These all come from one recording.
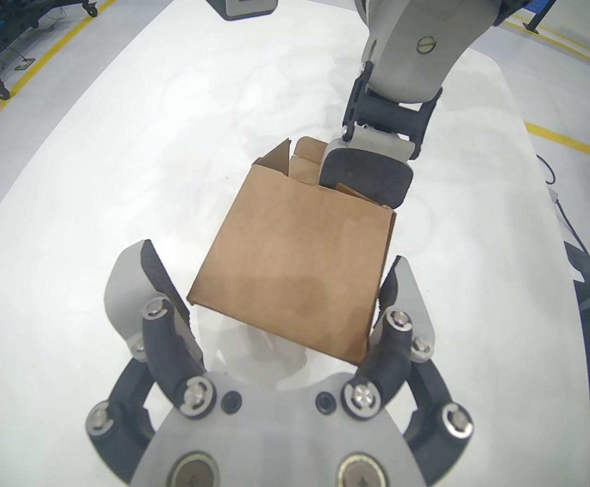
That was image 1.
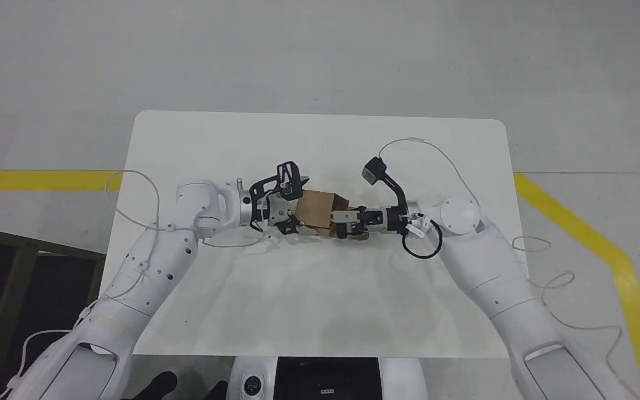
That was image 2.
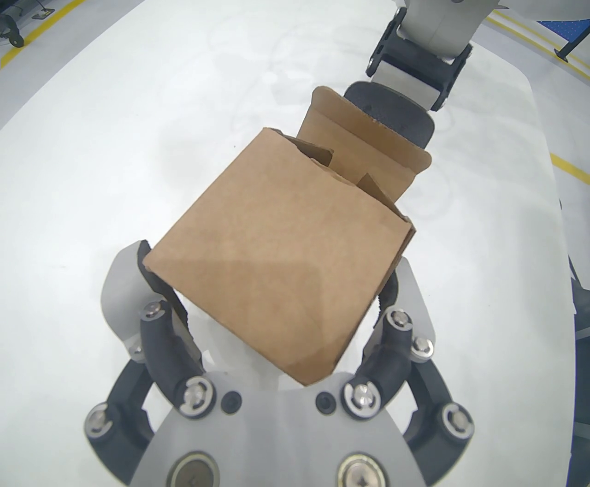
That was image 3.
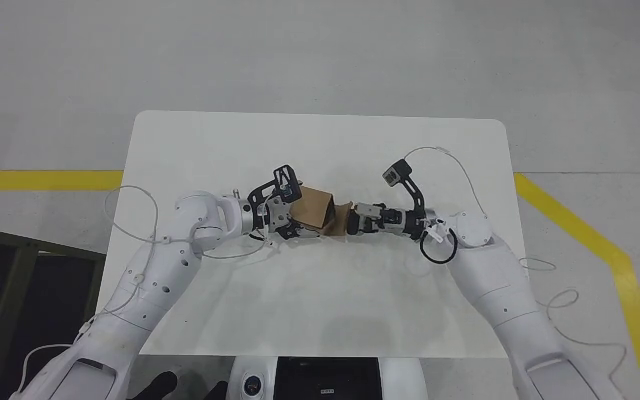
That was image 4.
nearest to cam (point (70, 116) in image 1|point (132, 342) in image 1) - Point (132, 342) in image 1.
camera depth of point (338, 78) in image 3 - 25 centimetres.
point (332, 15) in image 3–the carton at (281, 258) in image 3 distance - 40 centimetres.
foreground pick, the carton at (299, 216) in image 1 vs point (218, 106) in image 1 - The carton at (299, 216) in image 1.
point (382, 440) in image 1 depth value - 5 centimetres.
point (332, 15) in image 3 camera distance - 29 centimetres.
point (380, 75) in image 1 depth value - 11 centimetres.
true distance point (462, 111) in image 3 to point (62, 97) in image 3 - 45 centimetres.
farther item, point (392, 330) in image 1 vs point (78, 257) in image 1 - Point (78, 257) in image 1.
